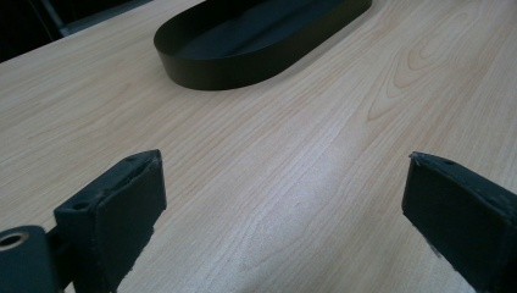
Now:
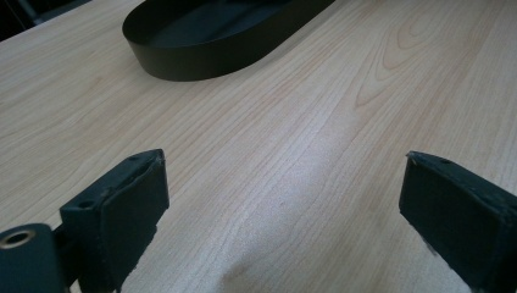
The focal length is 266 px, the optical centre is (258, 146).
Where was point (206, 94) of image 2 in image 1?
[228, 103]
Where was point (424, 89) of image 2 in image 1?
[432, 107]
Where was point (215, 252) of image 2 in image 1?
[235, 244]
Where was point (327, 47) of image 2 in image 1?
[342, 65]
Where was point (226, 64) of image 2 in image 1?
[247, 76]
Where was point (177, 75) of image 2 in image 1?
[202, 84]
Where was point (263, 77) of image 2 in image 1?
[282, 90]
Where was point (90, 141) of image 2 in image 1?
[120, 140]
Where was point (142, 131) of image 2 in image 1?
[168, 133]
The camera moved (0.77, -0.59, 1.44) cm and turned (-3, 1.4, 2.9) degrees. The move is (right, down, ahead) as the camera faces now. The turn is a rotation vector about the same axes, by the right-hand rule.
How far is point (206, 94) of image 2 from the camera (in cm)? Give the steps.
Same point in image 1: (228, 103)
Lens distortion: small
Corrected for the turn = (228, 103) rotated by (3, -1.4, -2.9) degrees = (219, 90)
Disparity in x = 219 − 206 = 13 px
Pixels from centre = 219 − 258 = -39 px
Depth = (focal length × move right − pixels from centre × move ahead) / disparity = (266 × 0.77 − (-39) × 1.44) / 13 = (204.82 − (-56.16)) / 13 = 260.98 / 13 = 20.1 cm
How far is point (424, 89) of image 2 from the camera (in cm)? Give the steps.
Same point in image 1: (432, 107)
Lens distortion: small
Corrected for the turn = (432, 107) rotated by (3, -1.4, -2.9) degrees = (422, 85)
Disparity in y = 85 − 89 = -4 px, too small to triangulate
Estimated depth ≈ 17.2 cm
